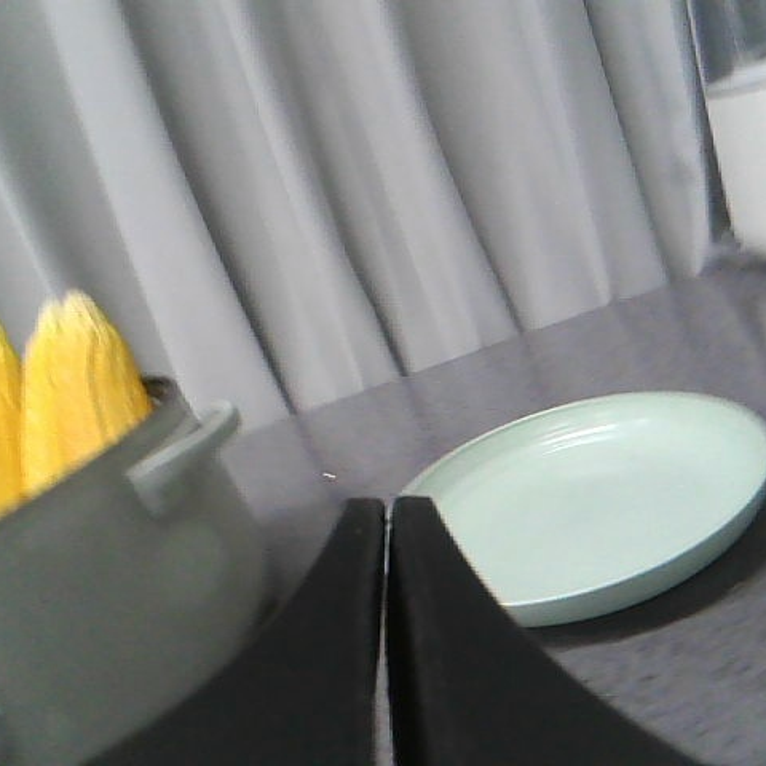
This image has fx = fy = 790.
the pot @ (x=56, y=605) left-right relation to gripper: Left
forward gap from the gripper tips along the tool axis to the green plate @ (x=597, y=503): 252 mm
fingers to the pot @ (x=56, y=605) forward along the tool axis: 169 mm
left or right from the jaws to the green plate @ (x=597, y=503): Right
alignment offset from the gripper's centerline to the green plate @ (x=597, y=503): 112 mm to the right / 146 mm down
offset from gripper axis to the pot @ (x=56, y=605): 134 mm to the left / 141 mm down
